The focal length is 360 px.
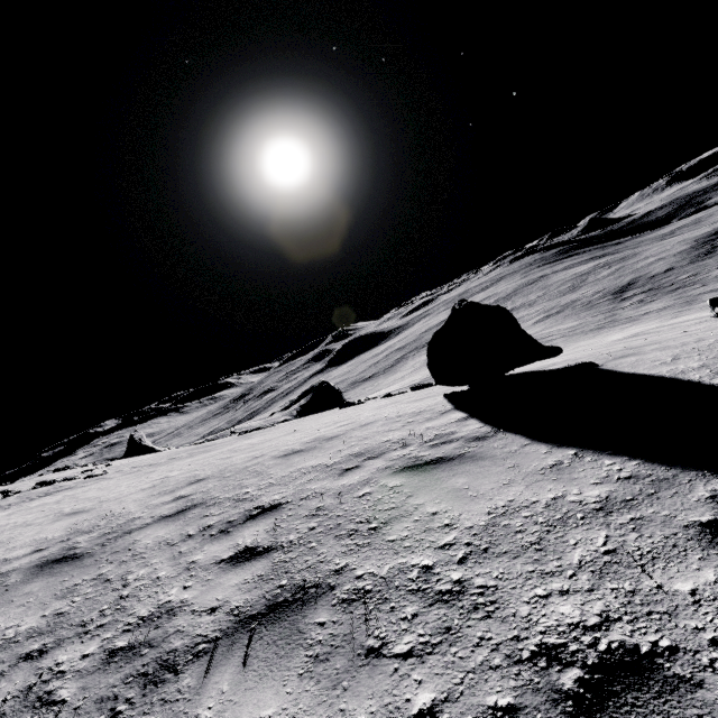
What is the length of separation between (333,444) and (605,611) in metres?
5.94

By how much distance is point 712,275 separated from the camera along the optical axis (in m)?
29.5

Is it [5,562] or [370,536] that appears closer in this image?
[370,536]

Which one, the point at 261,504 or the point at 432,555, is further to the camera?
the point at 261,504

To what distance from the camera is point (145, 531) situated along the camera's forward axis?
5672 millimetres

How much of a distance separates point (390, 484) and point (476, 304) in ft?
20.4

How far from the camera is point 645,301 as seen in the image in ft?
98.7

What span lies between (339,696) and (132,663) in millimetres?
1867

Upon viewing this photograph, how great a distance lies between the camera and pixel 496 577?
245cm

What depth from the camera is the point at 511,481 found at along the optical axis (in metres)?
3.62

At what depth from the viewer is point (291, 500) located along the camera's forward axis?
497cm

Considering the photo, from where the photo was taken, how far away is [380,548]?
3211 mm

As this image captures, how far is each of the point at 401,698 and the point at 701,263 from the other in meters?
47.2

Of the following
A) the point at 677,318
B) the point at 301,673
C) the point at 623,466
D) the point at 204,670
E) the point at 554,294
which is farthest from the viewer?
the point at 554,294

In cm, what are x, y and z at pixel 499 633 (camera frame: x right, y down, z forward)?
(80, 156, 204)

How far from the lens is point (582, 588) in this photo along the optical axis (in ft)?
7.05

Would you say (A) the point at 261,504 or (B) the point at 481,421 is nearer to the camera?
(A) the point at 261,504

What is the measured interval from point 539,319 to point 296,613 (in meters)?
45.5

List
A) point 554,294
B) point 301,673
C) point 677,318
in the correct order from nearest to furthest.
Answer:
point 301,673 < point 677,318 < point 554,294

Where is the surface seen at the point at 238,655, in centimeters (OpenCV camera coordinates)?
(-84, 206, 249)

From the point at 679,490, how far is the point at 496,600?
1.69m

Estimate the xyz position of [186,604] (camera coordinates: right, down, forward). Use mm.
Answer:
(-1588, 2260, 3311)

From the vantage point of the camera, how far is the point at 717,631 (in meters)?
1.68
